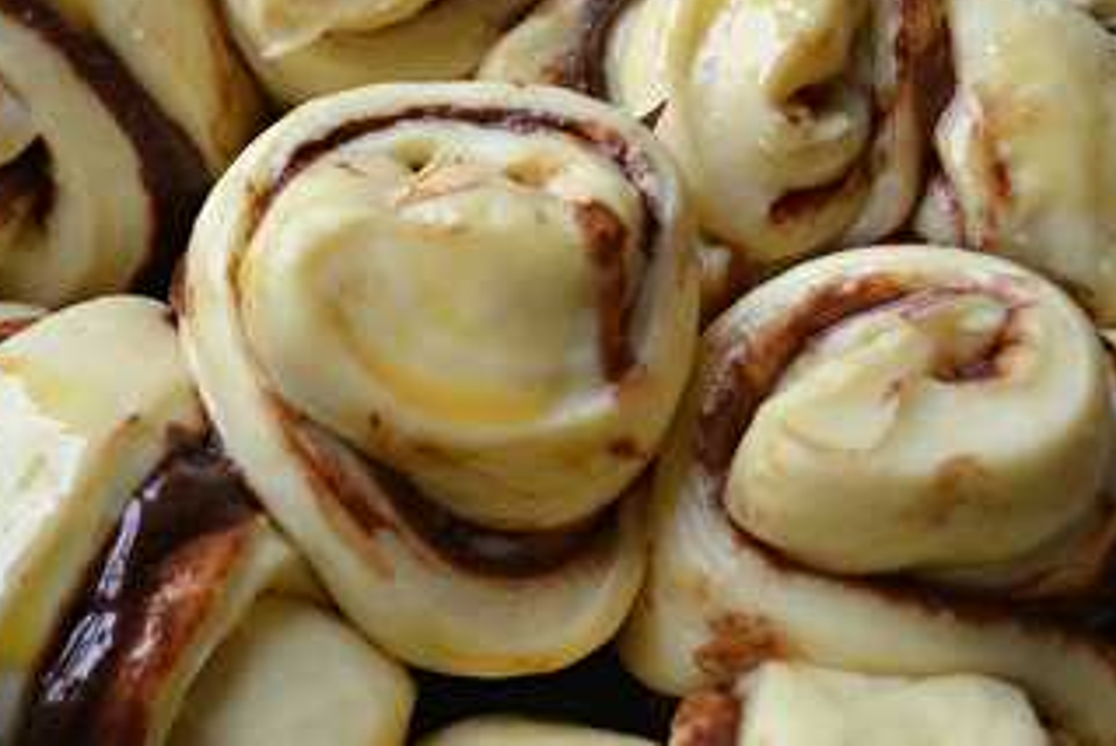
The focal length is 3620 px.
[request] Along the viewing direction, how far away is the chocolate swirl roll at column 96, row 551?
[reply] 14.6 inches
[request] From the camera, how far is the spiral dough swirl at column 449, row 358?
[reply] 14.7 inches
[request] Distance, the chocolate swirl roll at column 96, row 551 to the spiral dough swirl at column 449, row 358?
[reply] 1.6 inches
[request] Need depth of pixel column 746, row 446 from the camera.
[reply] 15.0 inches
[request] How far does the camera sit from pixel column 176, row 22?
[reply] 16.8 inches
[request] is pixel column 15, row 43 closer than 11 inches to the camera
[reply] No
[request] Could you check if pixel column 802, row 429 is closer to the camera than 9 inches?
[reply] No
